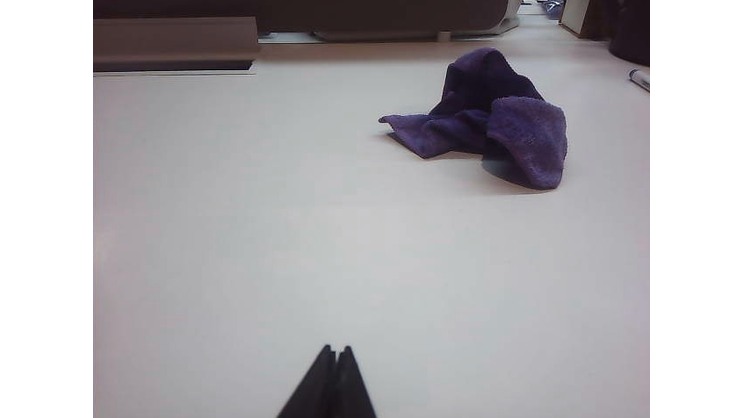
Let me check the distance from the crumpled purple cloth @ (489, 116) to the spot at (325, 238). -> approx. 203 mm
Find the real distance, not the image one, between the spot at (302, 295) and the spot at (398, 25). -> approx. 580 mm
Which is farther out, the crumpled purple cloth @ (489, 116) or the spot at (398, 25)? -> the spot at (398, 25)
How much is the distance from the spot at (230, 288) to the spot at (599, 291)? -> approx. 245 mm
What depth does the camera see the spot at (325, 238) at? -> approx. 307 mm
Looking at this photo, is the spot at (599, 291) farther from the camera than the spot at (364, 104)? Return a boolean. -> false
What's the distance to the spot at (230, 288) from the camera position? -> approx. 269 mm
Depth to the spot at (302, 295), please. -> approx. 263 mm
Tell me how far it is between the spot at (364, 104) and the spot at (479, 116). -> approx. 170 mm
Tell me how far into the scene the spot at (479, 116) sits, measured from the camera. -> approx. 386 mm
